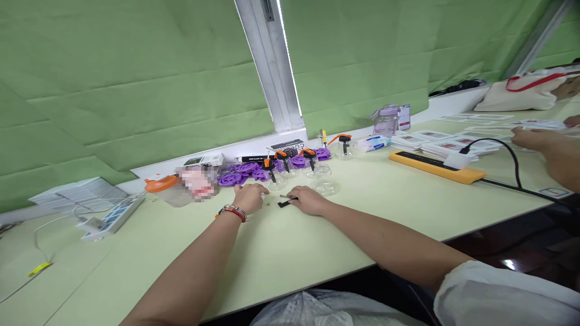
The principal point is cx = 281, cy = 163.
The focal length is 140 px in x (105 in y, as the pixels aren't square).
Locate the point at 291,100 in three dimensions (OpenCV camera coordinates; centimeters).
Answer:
(4.4, -38.5, 66.7)

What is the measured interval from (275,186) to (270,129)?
0.36 metres

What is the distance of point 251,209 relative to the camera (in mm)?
327

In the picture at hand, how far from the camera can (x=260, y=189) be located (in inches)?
14.73

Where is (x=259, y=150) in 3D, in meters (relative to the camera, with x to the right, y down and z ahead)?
(-0.105, -0.079, 0.682)

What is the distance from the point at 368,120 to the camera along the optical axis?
73.3 cm

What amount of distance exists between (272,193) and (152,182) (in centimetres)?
38.3

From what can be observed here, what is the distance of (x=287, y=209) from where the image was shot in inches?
15.94

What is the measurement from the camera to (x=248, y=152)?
0.69 m

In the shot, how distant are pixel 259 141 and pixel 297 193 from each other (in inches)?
16.76

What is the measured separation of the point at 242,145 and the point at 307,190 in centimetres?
43.7

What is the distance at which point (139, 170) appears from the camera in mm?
647

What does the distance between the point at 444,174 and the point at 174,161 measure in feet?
3.06

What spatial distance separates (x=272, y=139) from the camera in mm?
703

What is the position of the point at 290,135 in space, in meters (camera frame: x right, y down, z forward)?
(0.044, -0.182, 0.715)

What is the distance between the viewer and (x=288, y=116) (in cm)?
71.3

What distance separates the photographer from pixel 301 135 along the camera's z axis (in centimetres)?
71.9

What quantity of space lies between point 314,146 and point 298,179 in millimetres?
296
